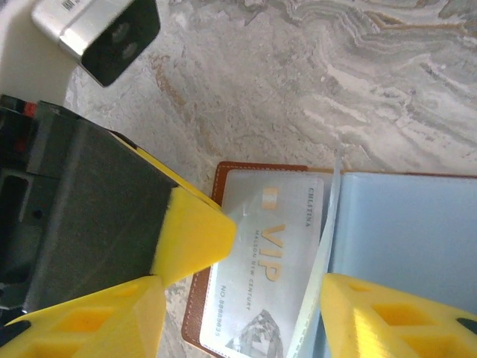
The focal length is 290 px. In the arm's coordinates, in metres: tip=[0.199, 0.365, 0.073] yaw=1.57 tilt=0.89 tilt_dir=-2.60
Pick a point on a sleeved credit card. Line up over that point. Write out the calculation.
Sleeved credit card: at (272, 257)
Going straight down, the gripper lands at: (304, 280)
Offset right in the image ≈ -0.017 m
Offset up in the image ≈ 0.011 m
Image right, in the arm's axes = (cos(yaw), sin(yaw)) = (cos(1.57), sin(1.57)) = (0.001, 1.000)
Image up, in the arm's axes = (-sin(yaw), cos(yaw)) = (-1.000, 0.001)
Move = offset right × image right + offset up × image up = -0.017 × (0.001, 1.000) + 0.011 × (-1.000, 0.001) = (-0.011, -0.017) m
New position = tip + move = (0.199, 0.365) + (-0.011, -0.017) = (0.188, 0.348) m
Length of the move = √((-0.011)² + (-0.017)²) = 0.02025 m
Lined up before the move (within 0.02 m)? 0.02025 ≥ 0.02, so no
